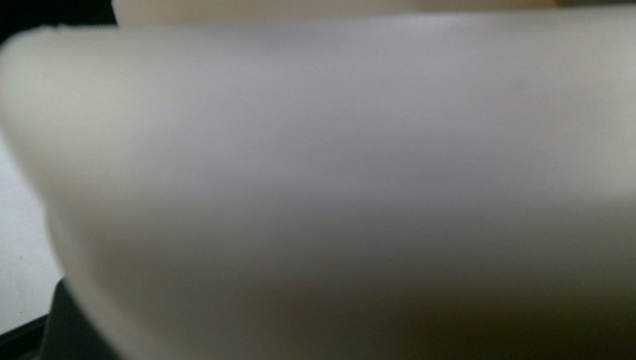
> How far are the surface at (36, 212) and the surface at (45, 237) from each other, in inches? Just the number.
1.0
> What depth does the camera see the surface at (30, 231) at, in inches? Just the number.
6.2
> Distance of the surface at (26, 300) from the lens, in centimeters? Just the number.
13.1
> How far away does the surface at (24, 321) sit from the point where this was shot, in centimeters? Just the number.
11.1
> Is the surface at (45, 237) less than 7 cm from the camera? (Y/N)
N.
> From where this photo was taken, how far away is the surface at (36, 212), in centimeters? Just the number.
16.8
